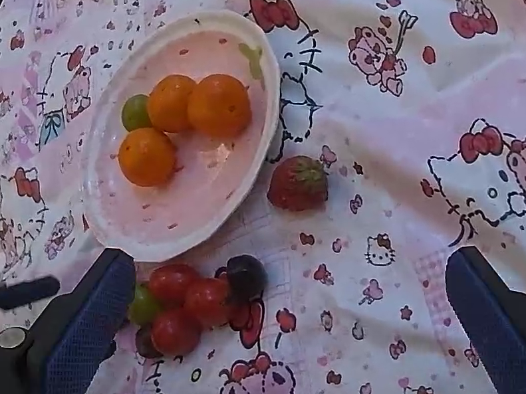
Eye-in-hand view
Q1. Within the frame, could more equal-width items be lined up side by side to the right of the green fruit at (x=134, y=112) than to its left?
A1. yes

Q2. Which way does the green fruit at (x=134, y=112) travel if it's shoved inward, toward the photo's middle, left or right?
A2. right

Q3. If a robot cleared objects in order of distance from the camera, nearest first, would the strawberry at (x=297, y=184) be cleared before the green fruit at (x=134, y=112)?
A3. yes

